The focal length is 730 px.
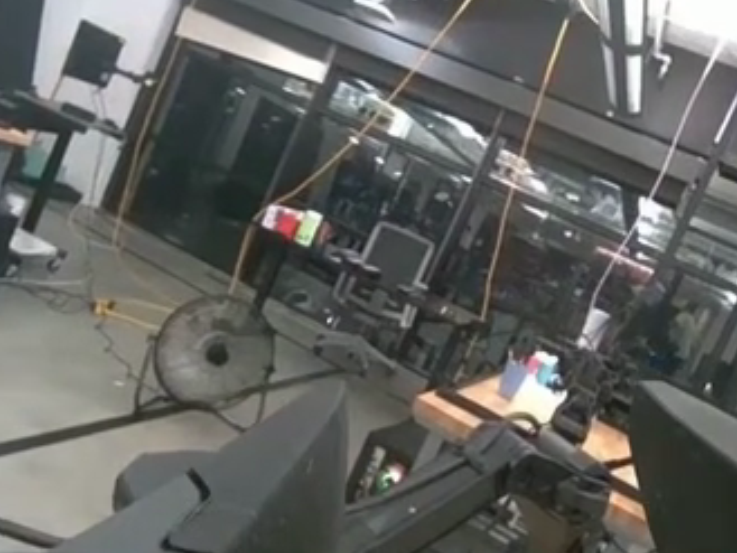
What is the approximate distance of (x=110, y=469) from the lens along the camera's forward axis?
108.12 inches

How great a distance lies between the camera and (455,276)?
497.8cm

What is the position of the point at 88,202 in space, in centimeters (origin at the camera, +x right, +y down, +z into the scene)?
(-200.5, -53.5, 545.5)

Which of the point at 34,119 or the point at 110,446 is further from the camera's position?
the point at 34,119

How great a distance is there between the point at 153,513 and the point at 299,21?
5.555m

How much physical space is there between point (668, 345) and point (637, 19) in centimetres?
230.0

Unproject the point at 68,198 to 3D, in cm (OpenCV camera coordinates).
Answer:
(-212.9, -56.2, 541.2)

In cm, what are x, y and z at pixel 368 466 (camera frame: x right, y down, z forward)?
(0.7, 69.9, 267.6)

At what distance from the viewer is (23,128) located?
11.906 feet

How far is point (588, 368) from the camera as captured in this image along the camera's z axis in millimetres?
2662

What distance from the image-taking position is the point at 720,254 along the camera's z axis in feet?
14.762

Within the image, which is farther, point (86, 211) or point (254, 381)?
point (86, 211)

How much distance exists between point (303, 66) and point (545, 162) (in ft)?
6.113

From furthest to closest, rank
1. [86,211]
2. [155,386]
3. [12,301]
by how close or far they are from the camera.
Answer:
[86,211] > [12,301] > [155,386]

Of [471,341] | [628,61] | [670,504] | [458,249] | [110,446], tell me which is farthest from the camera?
[458,249]

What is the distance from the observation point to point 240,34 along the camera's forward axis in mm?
5382

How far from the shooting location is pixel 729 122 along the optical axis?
4.525 metres

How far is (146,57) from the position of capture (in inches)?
203.78

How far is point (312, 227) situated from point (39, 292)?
1588 mm

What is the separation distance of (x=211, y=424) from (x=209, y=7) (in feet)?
10.967

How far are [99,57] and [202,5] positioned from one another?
1.577 m

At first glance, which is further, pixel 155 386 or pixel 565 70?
pixel 565 70

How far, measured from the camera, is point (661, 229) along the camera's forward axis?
15.197 ft
